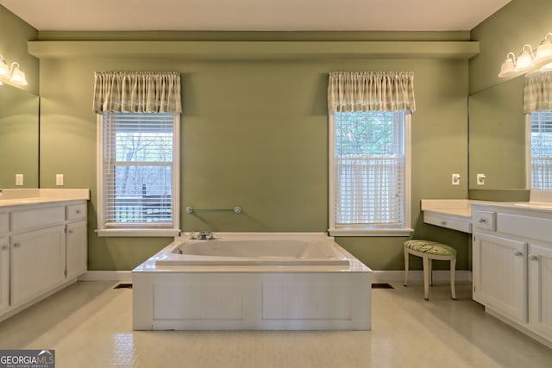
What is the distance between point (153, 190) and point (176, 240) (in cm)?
62

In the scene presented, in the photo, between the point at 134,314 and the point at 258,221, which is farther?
the point at 258,221

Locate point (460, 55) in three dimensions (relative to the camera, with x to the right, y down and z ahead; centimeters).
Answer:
(186, -130, 312)

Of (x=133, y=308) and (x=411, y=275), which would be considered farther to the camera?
(x=411, y=275)

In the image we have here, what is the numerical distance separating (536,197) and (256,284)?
2327 mm

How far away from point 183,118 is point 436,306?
2.92m

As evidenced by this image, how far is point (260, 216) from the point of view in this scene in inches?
126

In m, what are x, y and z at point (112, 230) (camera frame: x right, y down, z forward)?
(-1.67, 0.48, 3.15)

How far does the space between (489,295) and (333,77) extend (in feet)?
7.57

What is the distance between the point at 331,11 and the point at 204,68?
1.35 meters

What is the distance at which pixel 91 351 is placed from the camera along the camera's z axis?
1.85m

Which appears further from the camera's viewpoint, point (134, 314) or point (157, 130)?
point (157, 130)

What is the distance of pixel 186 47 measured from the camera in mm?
3002

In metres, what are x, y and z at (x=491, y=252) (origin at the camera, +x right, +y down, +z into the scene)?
(1.58, 0.50, 2.26)

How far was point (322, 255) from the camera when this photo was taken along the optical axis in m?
2.72

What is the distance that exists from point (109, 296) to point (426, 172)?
3294mm

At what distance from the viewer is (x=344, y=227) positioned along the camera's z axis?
127 inches

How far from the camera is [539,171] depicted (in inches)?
96.4

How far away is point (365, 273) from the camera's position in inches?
82.8

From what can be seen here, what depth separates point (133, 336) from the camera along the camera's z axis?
203cm

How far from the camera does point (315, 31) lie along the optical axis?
3123 millimetres
